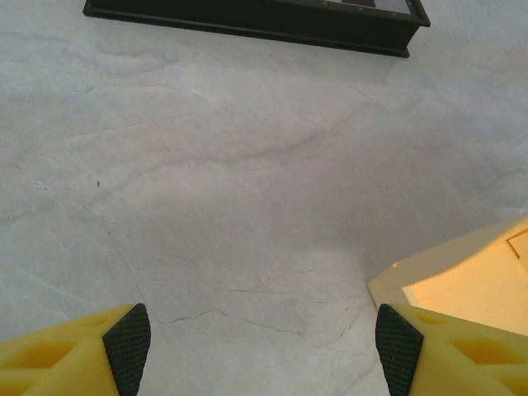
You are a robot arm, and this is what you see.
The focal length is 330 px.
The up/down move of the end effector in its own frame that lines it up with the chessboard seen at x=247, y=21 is 9.2 cm up.
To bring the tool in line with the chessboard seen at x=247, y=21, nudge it left.
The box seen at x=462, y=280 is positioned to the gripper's right.
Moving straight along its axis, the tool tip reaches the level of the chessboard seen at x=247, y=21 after 31.3 cm.
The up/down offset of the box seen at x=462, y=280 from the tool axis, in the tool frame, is 9.7 cm down.
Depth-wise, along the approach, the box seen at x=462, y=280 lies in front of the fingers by 13.1 cm.
